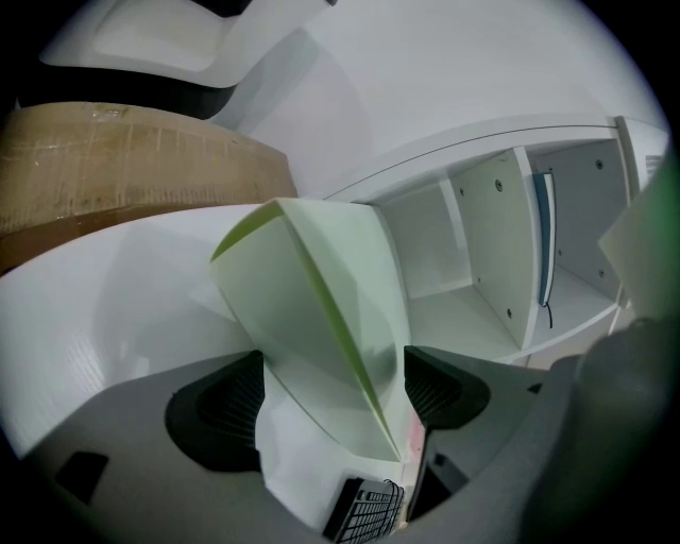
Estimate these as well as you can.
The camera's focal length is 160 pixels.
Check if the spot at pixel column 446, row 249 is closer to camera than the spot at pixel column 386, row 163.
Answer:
no
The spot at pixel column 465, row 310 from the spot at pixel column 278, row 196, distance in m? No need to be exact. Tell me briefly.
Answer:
Estimated: 0.45 m.
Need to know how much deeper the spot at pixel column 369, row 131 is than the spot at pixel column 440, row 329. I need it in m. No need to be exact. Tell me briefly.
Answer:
0.05 m behind.
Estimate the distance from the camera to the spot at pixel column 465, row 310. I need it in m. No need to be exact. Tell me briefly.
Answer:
Somewhere near 0.27 m.
